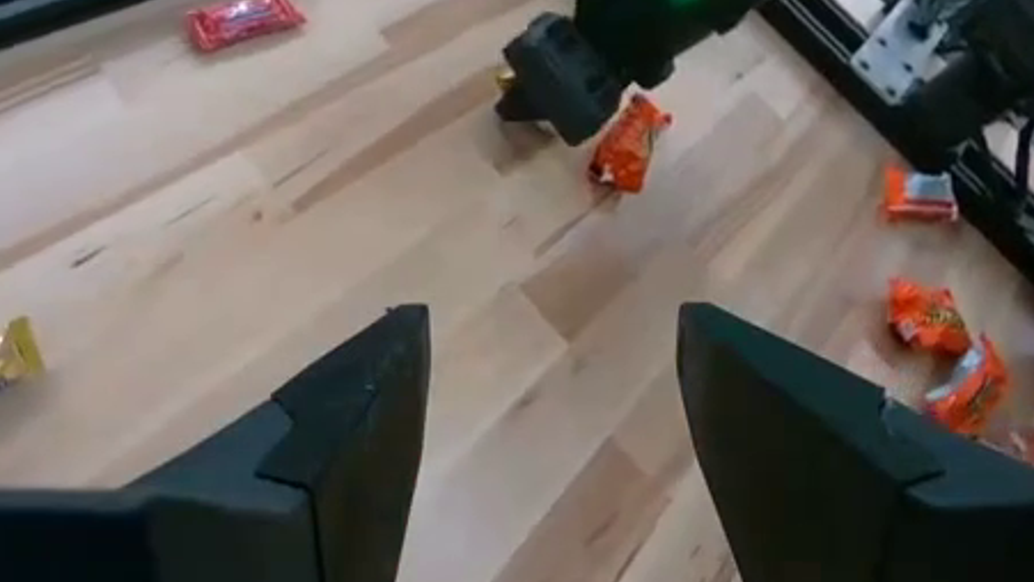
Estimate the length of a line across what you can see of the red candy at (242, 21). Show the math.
Physical span ~ 6.0 cm
Endpoints: (186, 35), (295, 8)
Span in the image = sqrt((295 - 186)**2 + (35 - 8)**2) = 112 px
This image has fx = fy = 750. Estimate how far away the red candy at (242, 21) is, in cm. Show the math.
Depth = focal length * physical span / span in the image = 750 * 6.0 / 112 = 40.2 cm
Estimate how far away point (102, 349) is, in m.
0.291
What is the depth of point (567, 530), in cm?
33.3
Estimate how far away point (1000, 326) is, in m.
0.543
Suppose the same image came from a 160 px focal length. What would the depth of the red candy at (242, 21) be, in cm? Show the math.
Depth = focal length * physical span / span in the image = 160 * 6.0 / 112 = 8.6 cm
